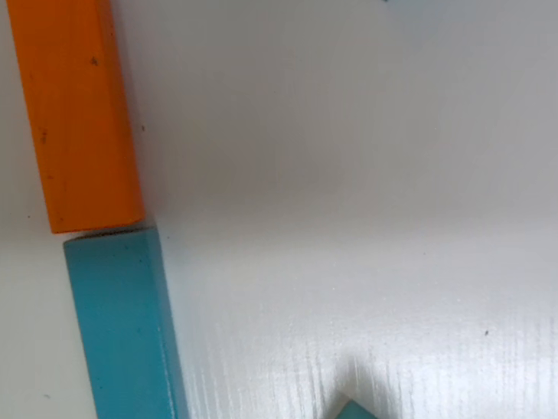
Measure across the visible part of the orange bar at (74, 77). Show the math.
True size ≈ 3.1 cm
Edges: (23, 86), (120, 70)
Apparent size = √((120 - 23)² + (86 - 70)²) = 98 px
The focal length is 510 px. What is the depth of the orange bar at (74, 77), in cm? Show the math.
Distance from the camera = focal length · true size / apparent size = 510 · 3.1 / 98 = 16.1 cm
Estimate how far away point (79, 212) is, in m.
0.17
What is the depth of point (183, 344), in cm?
19.7
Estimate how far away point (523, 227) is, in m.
0.19
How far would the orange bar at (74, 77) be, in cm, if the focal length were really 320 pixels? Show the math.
Distance from the camera = focal length · true size / apparent size = 320 · 3.1 / 98 = 10.1 cm
